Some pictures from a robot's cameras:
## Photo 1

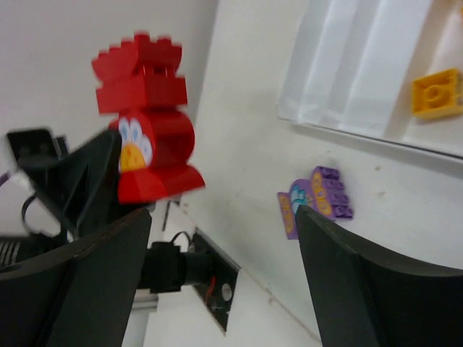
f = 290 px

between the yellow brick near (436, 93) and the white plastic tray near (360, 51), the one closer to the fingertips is the yellow brick.
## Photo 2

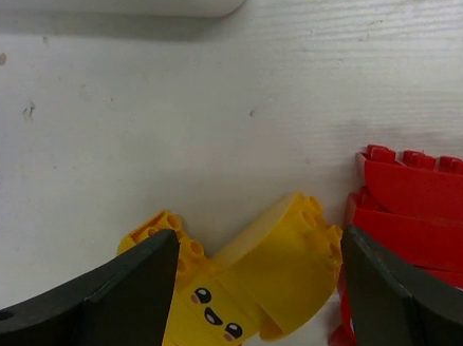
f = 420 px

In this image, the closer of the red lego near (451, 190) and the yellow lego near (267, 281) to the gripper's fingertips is the yellow lego.
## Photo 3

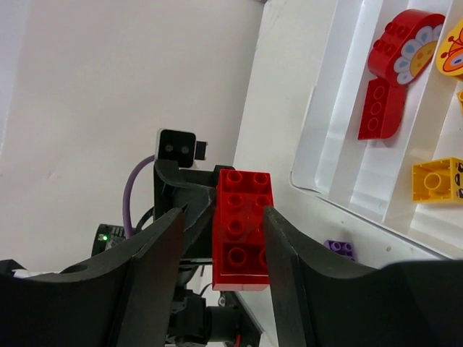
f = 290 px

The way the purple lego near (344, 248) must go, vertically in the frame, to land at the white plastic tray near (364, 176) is up.
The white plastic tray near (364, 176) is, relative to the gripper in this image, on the right.
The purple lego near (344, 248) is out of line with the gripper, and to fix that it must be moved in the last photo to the left.
